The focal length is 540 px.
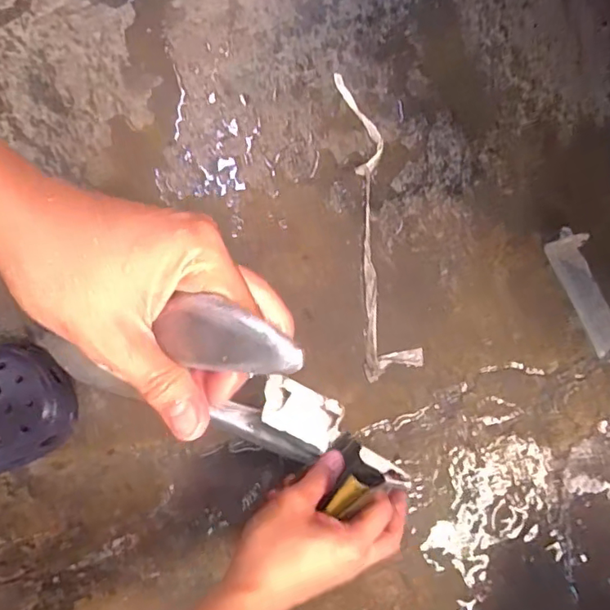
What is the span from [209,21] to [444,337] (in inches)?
18.47

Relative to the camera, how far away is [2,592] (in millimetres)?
502

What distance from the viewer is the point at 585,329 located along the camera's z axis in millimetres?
562

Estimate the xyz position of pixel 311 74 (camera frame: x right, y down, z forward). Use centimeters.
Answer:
(0.8, -27.2, 63.6)

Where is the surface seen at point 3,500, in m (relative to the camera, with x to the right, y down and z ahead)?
(-0.290, 0.188, 0.518)

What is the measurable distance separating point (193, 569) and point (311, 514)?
161 millimetres

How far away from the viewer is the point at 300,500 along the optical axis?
41.7 cm

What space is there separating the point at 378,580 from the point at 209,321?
38.3 centimetres

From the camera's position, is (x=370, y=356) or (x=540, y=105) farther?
(x=540, y=105)

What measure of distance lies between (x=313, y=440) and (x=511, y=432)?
0.694 feet

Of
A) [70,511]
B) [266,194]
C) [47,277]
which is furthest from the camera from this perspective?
[266,194]

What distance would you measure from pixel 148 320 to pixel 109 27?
56.0cm

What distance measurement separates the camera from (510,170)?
0.605 meters

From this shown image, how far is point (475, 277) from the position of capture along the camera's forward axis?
1.879 ft

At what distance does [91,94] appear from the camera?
633 mm

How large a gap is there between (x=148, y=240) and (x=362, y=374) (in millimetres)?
341

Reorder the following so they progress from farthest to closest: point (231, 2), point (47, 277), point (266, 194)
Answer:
point (231, 2)
point (266, 194)
point (47, 277)

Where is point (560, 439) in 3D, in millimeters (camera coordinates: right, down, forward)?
(257, 135, 540)

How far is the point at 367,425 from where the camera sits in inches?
20.86

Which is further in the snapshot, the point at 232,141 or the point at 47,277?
the point at 232,141

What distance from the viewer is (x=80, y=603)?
19.62 inches

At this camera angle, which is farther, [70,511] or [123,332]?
[70,511]

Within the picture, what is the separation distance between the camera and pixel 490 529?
20.41 inches
